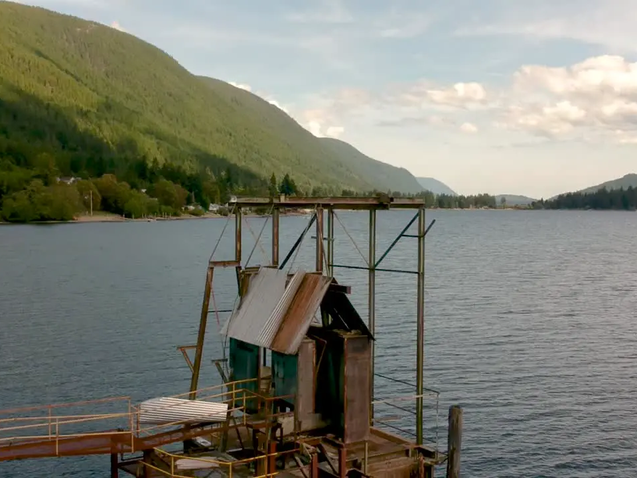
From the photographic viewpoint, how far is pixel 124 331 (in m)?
66.6

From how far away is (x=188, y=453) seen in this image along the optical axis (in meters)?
26.7

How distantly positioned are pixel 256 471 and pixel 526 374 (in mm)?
31256

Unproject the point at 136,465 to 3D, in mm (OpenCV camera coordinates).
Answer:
(-6306, 7845, 25684)

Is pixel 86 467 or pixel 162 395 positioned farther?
pixel 162 395

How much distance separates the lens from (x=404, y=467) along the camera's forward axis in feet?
83.9

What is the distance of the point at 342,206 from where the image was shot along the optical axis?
94.2ft

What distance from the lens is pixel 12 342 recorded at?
61.7 meters

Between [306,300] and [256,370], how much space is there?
402cm

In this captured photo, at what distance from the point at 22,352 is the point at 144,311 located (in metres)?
20.4

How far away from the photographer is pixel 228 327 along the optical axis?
28265 mm

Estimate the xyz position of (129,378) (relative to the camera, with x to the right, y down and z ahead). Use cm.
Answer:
(-1279, 939, 5009)

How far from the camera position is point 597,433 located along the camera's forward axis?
40339 millimetres

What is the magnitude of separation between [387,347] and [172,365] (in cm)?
1662

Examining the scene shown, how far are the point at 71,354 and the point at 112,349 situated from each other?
316cm

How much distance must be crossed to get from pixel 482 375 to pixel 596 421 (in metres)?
9.98

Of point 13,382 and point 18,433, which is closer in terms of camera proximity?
point 18,433

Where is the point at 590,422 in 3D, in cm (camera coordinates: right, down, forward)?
(1542, 1039, 4190)

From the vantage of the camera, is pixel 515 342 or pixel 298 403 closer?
pixel 298 403

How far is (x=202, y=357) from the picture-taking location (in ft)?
184

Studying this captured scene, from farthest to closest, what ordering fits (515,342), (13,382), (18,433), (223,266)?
1. (515,342)
2. (13,382)
3. (18,433)
4. (223,266)

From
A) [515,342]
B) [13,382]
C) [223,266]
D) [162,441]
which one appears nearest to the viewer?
[162,441]

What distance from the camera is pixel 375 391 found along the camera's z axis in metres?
46.6
